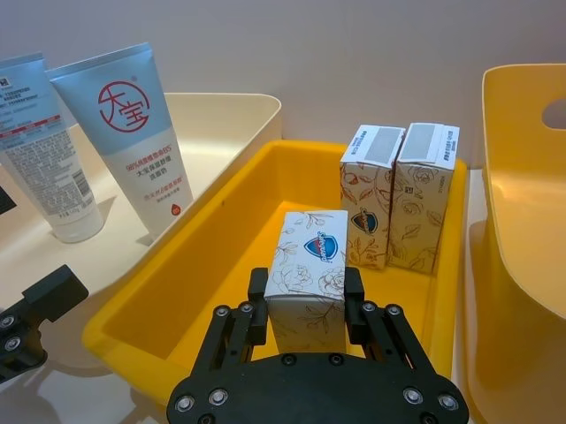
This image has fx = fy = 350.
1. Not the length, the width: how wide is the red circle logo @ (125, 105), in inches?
The red circle logo @ (125, 105): about 1.4 inches.
